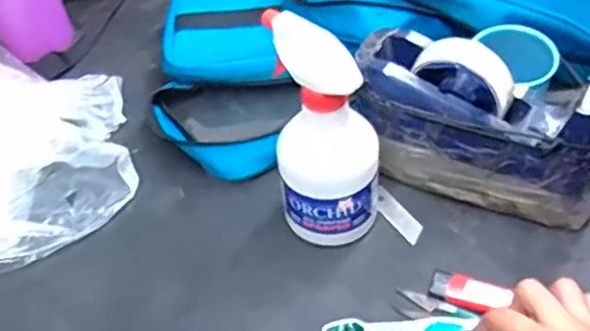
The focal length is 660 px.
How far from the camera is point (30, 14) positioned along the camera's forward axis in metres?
0.700

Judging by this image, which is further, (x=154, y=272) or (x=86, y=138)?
(x=86, y=138)

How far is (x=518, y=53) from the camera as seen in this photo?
61.4cm

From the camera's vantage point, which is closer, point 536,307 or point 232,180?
point 536,307

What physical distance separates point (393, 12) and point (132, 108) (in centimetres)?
27.5

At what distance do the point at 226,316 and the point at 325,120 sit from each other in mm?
175

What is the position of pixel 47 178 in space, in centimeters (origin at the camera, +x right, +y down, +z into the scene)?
(-23.0, 1.2, 61.5)

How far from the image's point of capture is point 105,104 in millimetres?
654

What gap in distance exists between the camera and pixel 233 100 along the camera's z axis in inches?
26.82

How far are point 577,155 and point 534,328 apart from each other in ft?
0.456

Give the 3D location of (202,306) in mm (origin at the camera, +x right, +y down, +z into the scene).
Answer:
(-74, 112, 530)

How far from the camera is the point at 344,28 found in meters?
0.593

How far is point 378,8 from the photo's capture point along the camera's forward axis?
58.6cm

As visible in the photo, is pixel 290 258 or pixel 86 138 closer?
pixel 290 258

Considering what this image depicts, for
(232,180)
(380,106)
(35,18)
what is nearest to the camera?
(380,106)

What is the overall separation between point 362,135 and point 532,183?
0.142 metres

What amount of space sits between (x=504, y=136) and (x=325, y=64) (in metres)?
0.160

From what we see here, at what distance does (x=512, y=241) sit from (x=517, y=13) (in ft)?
0.682

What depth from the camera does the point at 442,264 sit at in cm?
52.8

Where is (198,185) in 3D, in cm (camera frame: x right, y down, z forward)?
(-8.8, 1.8, 60.2)

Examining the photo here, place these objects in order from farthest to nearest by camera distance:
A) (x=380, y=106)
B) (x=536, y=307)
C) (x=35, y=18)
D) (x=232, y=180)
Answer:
1. (x=35, y=18)
2. (x=232, y=180)
3. (x=380, y=106)
4. (x=536, y=307)

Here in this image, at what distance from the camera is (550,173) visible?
1.660ft

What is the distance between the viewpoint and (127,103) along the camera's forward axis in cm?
66.5
